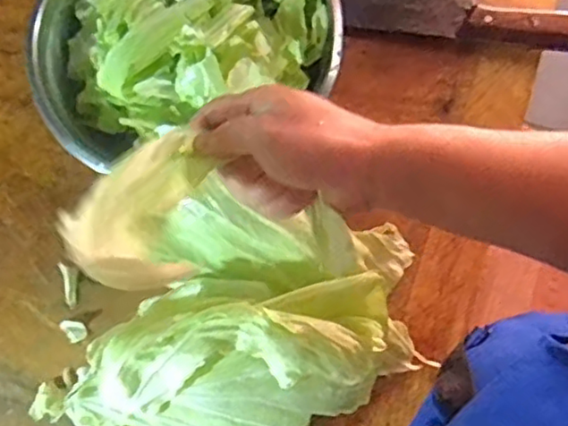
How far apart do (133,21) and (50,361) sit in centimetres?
26.9

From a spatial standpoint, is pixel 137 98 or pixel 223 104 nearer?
pixel 223 104

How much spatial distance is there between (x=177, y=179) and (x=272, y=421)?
18.5 cm

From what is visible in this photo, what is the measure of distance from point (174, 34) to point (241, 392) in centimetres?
26.6

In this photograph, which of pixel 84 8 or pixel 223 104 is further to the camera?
pixel 84 8

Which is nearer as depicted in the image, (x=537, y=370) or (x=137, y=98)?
(x=537, y=370)

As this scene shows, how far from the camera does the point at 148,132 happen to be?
0.512 m

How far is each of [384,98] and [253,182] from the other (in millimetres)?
210

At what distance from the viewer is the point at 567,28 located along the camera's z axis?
0.534 meters

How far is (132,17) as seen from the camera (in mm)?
498

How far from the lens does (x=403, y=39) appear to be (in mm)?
562

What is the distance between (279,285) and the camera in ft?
1.675

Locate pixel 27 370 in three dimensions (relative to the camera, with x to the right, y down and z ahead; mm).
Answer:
(-201, 124, 516)

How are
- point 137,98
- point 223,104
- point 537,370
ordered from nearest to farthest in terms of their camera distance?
point 537,370 → point 223,104 → point 137,98

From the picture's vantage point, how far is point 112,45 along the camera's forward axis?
50.2 cm

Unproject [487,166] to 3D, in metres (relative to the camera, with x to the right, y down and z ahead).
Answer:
(0.112, -0.025, 0.350)

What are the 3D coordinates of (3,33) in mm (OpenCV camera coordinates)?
(-247, -158, 595)

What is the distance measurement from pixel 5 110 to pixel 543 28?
461mm

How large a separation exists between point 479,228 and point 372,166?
0.238 ft

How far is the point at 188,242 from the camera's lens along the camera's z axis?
51.3 cm

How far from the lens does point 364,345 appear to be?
0.440 metres

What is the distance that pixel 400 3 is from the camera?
1.863 ft

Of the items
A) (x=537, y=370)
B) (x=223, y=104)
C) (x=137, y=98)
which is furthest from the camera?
(x=137, y=98)
